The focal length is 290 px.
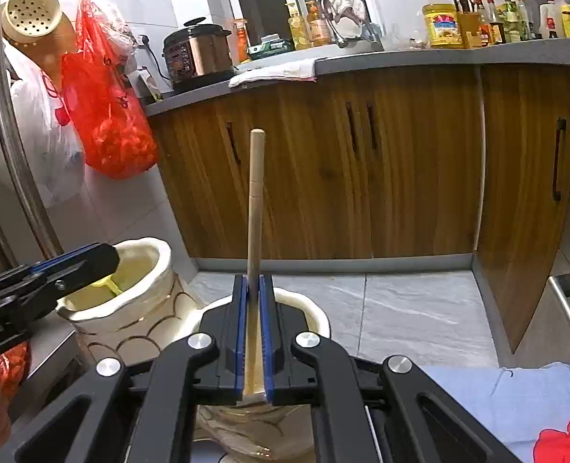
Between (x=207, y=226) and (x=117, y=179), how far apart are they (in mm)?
442

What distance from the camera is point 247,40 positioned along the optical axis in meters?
1.332

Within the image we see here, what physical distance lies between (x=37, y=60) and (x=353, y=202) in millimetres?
1117

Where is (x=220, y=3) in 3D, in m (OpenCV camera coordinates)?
(-0.311, -1.223, 1.189)

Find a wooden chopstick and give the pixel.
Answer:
[255, 207]

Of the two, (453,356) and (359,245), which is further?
(359,245)

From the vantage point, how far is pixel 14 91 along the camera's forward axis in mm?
302

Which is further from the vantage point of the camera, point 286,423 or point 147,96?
point 147,96

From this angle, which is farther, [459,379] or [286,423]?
[459,379]

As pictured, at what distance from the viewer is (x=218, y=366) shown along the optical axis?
0.072 m

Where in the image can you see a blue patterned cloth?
(505, 401)

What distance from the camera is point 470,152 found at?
2.523 feet

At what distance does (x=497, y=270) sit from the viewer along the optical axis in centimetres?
71.1

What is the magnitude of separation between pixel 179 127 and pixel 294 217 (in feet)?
1.767

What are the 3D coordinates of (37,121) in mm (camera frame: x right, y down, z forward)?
(-508, -224, 409)

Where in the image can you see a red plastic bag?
(107, 116)

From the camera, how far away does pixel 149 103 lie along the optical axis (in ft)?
3.148

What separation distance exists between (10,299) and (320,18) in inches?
60.85

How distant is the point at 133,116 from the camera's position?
0.775 meters

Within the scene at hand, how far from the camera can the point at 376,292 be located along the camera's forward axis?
3.373 ft
